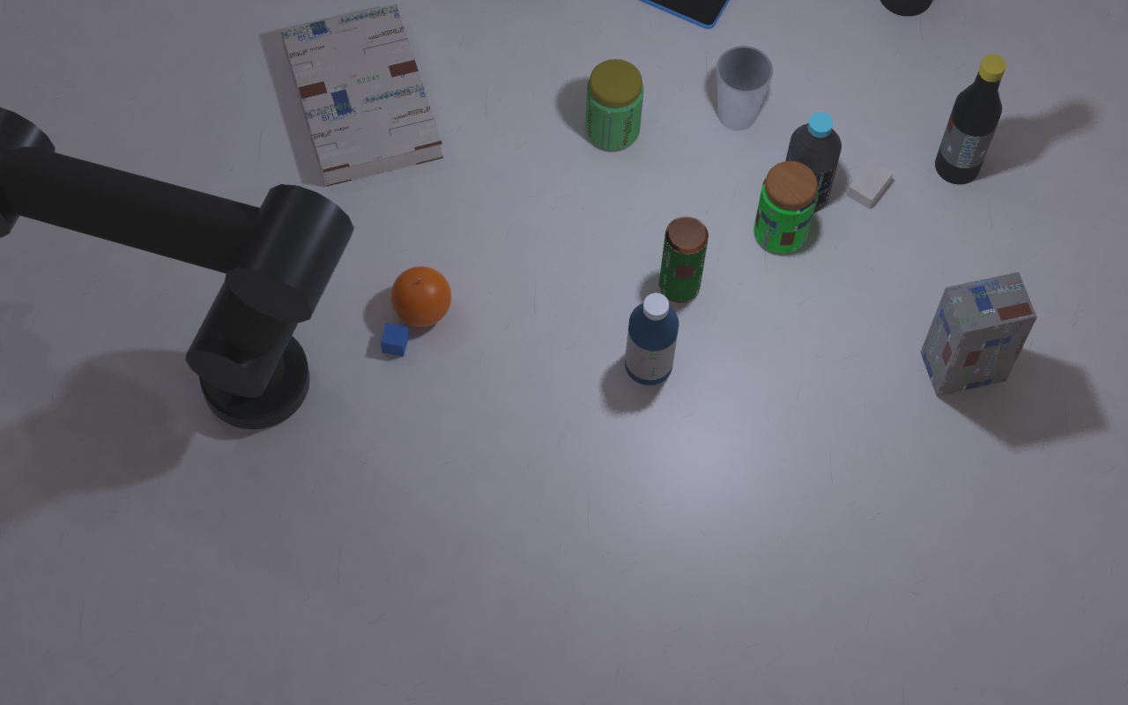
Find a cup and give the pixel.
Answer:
(741, 85)

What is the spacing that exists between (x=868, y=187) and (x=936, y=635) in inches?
23.89

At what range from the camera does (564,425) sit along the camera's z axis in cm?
249.2

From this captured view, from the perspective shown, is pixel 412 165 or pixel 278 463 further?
pixel 412 165

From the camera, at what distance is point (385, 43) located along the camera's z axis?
2704 mm

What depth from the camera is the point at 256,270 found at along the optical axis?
2.099 meters

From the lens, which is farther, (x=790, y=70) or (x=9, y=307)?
(x=790, y=70)

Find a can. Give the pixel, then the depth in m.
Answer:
(683, 259), 2.470 m

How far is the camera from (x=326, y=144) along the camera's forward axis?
263.0 centimetres

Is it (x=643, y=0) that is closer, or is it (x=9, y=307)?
(x=9, y=307)

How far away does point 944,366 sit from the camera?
2464 millimetres

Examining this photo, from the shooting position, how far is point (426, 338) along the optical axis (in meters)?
2.543

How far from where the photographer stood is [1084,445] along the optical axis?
98.20 inches

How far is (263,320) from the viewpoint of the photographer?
7.367 ft

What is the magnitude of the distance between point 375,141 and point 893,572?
864mm

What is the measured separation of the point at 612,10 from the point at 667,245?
467mm

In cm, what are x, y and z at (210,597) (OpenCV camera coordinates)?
(-41.7, 28.9, 238.1)

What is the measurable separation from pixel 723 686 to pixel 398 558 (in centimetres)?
41.3

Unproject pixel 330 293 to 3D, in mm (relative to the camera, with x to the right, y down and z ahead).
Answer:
(-297, -75, 2570)
